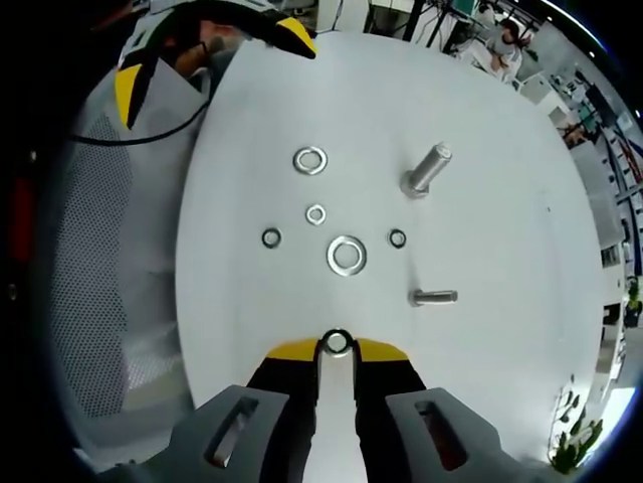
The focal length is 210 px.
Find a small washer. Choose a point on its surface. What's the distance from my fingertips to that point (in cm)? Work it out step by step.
Where the fingertips would meet: at (335, 344), depth ≈ 12.5 cm
Small washer: at (311, 150), depth ≈ 20.9 cm
Ahead = object depth − fingertip depth = 20.9 − 12.5 = 8.4 cm
Right of the fingertips ≈ -2.2 cm
Down from the fingertips ≈ -16.3 cm
Total distance = √(ahead² + right² + down²) = √(8.4² + (-2.2)² + (-16.3)²) = 18.5 cm
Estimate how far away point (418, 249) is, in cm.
19.4
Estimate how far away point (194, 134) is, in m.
0.210
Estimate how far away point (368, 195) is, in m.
0.201
